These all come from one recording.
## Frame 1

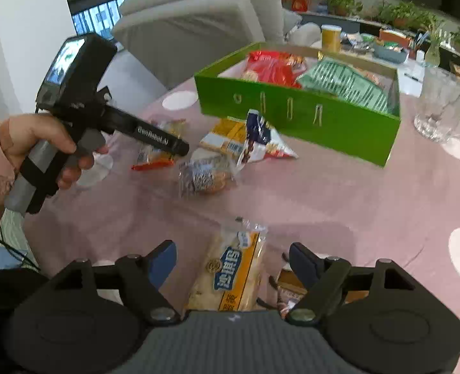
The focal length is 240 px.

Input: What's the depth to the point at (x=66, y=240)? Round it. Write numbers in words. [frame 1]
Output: twenty-three centimetres
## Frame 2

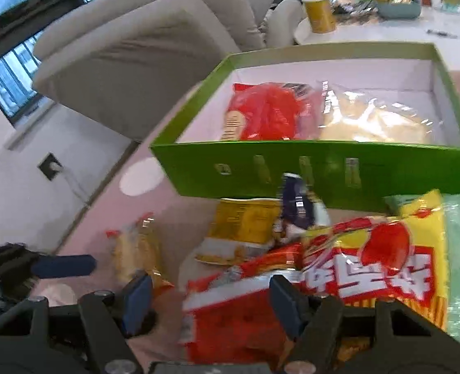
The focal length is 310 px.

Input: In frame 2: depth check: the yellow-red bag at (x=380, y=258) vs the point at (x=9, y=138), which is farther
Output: the point at (x=9, y=138)
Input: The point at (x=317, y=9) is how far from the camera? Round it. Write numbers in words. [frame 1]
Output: one hundred seventy-six centimetres
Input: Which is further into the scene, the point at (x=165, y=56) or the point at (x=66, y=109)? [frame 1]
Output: the point at (x=165, y=56)
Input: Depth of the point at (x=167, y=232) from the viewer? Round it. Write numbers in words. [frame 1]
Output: twenty-two centimetres
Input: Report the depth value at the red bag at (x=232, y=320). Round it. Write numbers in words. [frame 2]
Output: seventeen centimetres
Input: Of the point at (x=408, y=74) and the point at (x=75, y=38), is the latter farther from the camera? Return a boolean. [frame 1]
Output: false
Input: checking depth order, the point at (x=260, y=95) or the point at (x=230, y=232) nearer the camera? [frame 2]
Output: the point at (x=230, y=232)
